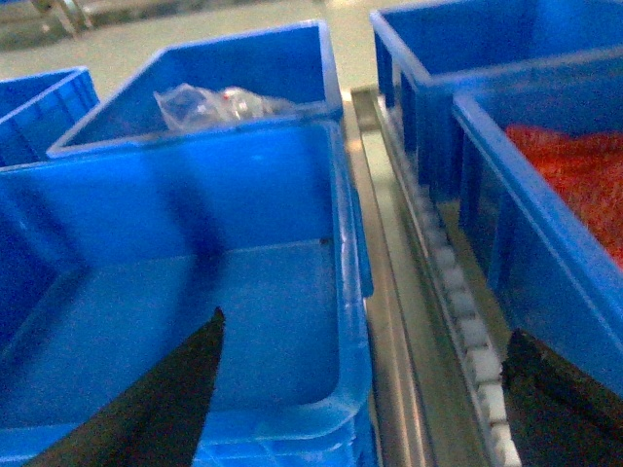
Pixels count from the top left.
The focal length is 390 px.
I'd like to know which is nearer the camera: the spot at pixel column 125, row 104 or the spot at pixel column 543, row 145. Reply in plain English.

In the depth comparison of the spot at pixel column 125, row 104 and the spot at pixel column 543, row 145, the closer one is the spot at pixel column 543, row 145.

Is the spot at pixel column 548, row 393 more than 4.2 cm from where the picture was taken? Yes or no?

Yes

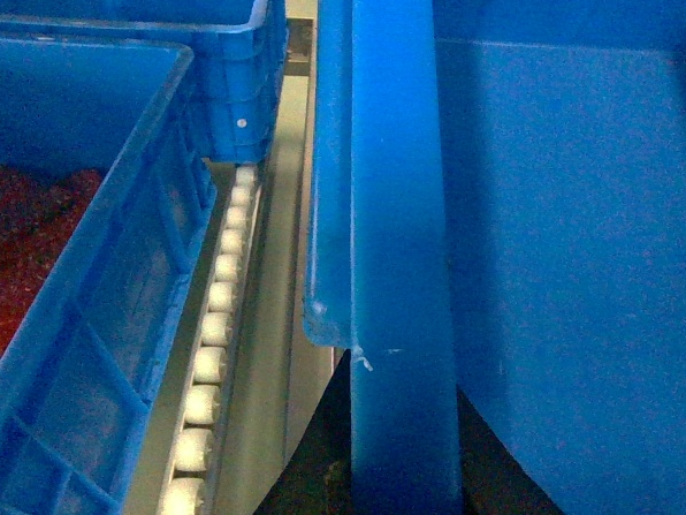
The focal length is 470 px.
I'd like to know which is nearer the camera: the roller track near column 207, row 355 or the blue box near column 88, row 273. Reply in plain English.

In the depth comparison of the roller track near column 207, row 355 and the blue box near column 88, row 273, the closer one is the blue box.

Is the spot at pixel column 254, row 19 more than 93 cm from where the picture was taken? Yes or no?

No

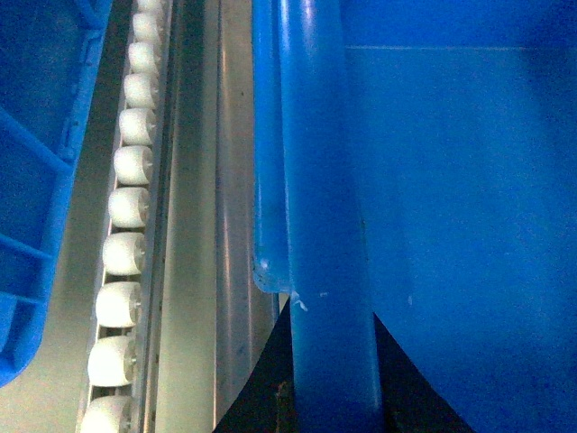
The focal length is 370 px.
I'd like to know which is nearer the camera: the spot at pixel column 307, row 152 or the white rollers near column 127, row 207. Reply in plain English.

In the depth comparison of the spot at pixel column 307, row 152 and the white rollers near column 127, row 207, the closer one is the spot at pixel column 307, row 152.

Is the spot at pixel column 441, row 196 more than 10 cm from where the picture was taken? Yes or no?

Yes

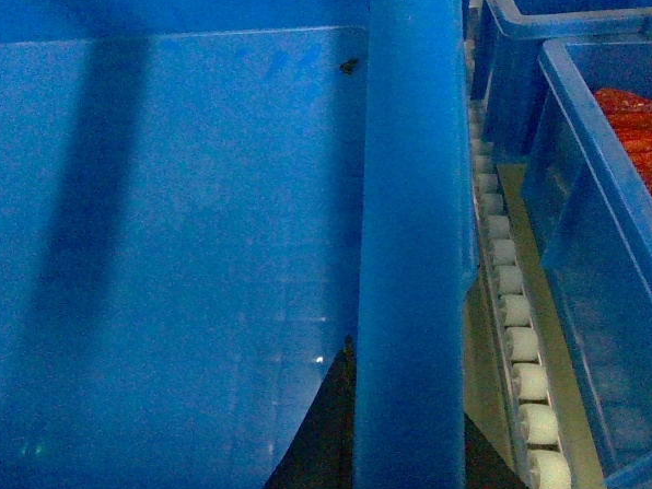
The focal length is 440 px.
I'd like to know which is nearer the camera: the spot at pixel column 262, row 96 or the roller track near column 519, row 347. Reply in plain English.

In the depth comparison of the spot at pixel column 262, row 96 and the roller track near column 519, row 347, the closer one is the spot at pixel column 262, row 96.

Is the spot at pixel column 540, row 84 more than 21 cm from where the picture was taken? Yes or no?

Yes

